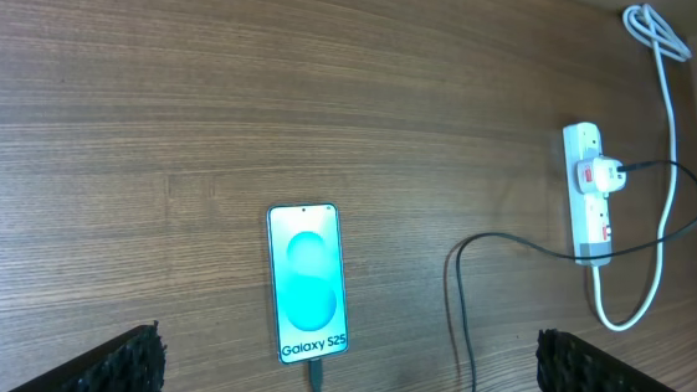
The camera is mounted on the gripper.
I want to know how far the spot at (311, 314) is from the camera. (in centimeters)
37.9 cm.
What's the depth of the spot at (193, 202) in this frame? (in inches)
14.0 in.
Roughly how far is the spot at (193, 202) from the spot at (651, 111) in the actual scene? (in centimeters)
78.6 cm.
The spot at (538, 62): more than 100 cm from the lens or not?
No.
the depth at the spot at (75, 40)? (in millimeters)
332 mm.
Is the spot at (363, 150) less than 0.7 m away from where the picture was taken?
Yes.
